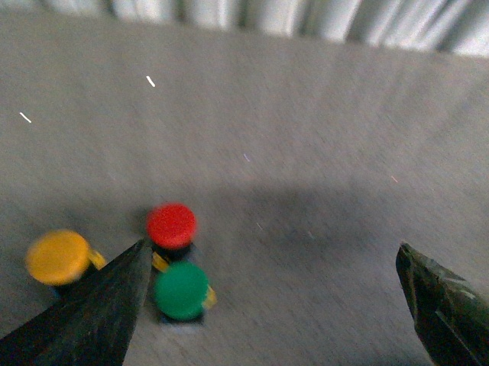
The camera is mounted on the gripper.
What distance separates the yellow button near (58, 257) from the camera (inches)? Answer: 8 inches
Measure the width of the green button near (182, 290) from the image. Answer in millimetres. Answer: 40 millimetres
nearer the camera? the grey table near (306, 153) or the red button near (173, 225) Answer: the red button
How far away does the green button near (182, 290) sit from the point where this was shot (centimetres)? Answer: 22 centimetres
